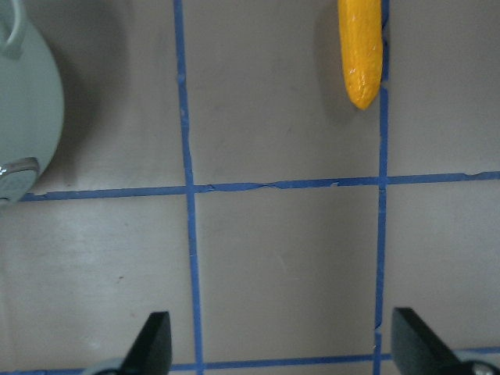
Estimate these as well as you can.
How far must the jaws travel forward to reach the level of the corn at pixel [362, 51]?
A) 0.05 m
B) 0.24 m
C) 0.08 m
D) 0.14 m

B

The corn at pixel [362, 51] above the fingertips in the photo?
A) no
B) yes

B

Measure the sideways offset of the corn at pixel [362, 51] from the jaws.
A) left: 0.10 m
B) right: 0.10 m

B

